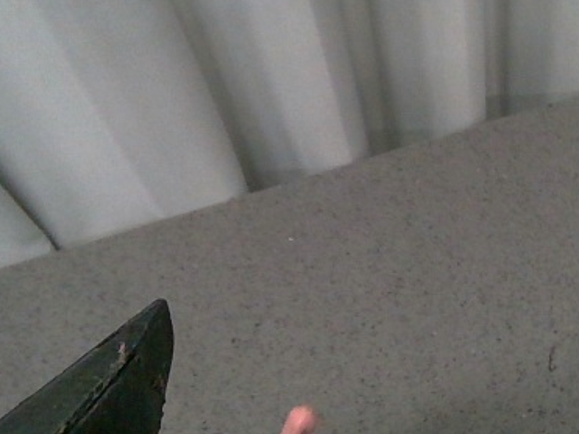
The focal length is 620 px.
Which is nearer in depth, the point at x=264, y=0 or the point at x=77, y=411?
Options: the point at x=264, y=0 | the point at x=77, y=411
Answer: the point at x=77, y=411
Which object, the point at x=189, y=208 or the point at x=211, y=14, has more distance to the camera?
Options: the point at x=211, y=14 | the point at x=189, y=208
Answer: the point at x=189, y=208
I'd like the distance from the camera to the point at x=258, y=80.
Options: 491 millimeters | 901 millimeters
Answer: 491 millimeters
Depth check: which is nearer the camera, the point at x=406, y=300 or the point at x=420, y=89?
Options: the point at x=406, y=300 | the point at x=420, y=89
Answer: the point at x=406, y=300
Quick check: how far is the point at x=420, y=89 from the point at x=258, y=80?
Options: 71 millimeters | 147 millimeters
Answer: 147 millimeters
